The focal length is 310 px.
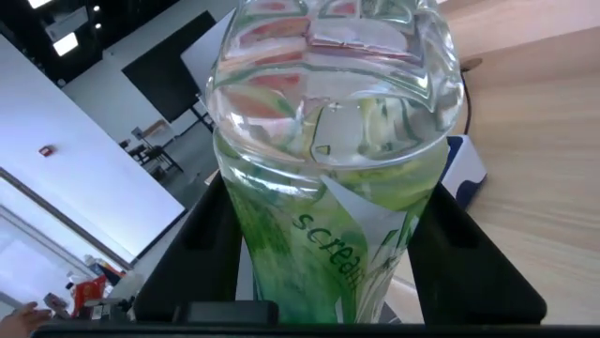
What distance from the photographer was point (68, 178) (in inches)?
114.08

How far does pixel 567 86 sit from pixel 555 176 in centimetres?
17.5

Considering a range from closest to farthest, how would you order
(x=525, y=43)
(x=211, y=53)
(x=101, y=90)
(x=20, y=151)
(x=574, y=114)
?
(x=574, y=114) < (x=525, y=43) < (x=211, y=53) < (x=20, y=151) < (x=101, y=90)

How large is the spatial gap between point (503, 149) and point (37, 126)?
3.556 meters

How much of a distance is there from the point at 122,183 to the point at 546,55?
341.1 cm

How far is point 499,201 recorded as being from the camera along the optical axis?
0.359m

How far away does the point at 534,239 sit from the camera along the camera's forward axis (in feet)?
0.994

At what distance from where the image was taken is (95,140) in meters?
2.972

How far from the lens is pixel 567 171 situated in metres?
0.335

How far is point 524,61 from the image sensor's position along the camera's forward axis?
0.526 m

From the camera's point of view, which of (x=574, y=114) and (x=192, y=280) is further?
(x=574, y=114)

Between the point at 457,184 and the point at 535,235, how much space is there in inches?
3.45

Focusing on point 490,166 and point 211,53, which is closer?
point 490,166

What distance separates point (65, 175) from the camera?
2884mm

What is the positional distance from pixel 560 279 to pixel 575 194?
99mm

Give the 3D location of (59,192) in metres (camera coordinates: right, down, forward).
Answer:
(-2.242, 0.234, 2.874)

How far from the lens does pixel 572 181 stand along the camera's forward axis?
32.3cm

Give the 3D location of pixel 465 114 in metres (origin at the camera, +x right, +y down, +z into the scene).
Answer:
(0.275, -0.089, 0.505)

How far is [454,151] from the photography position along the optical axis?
0.360 metres

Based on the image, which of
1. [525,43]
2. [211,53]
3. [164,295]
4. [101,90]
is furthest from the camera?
[101,90]

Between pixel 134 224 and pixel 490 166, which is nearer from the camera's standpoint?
pixel 490 166

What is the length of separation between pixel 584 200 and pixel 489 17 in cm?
42.6

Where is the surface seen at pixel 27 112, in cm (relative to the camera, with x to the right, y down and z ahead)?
(-241.9, -49.9, 273.8)
